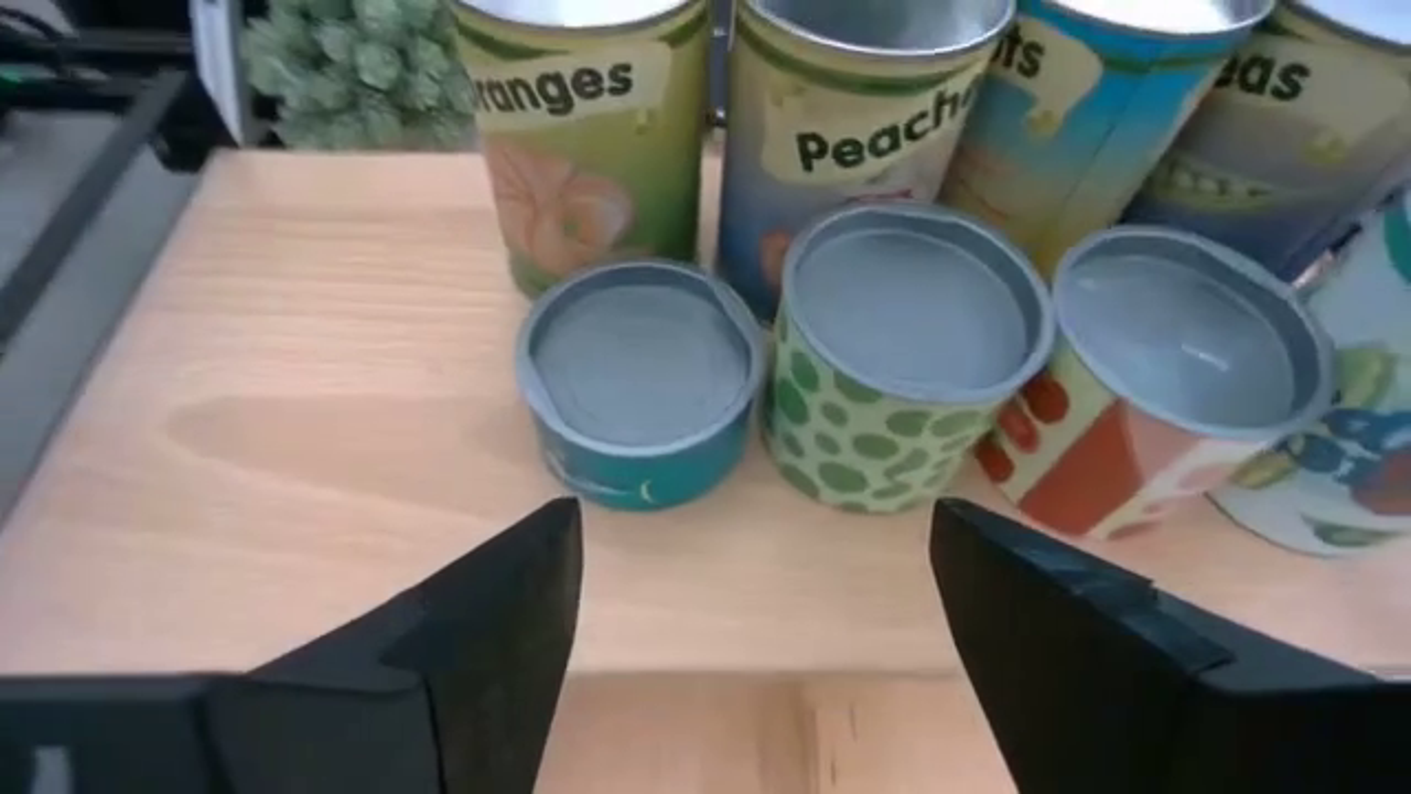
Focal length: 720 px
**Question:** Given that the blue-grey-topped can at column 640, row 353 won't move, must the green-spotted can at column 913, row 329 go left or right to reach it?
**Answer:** Left.

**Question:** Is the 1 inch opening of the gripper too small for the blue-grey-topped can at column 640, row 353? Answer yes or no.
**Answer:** Yes.

